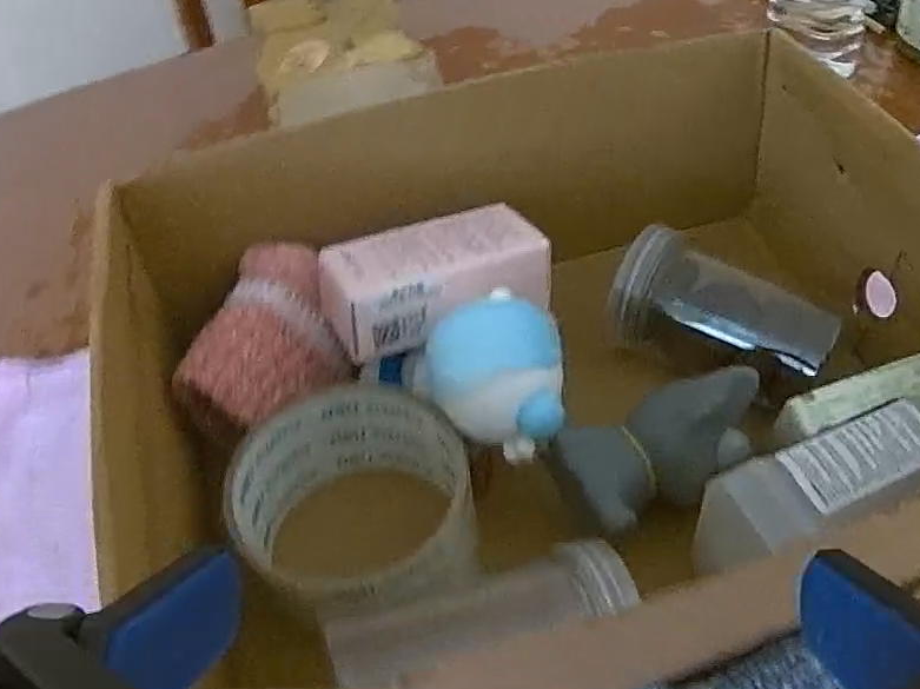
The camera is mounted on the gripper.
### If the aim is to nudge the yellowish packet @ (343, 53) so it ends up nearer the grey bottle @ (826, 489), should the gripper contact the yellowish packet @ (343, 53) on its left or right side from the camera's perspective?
left

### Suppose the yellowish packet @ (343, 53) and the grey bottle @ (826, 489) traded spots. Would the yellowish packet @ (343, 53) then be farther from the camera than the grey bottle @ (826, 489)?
no

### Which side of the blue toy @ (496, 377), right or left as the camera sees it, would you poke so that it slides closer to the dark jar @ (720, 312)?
left

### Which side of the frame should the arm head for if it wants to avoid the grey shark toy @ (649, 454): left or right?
left

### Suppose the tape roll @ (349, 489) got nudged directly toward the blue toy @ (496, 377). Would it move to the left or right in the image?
right

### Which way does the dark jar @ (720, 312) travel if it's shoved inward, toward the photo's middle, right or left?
left

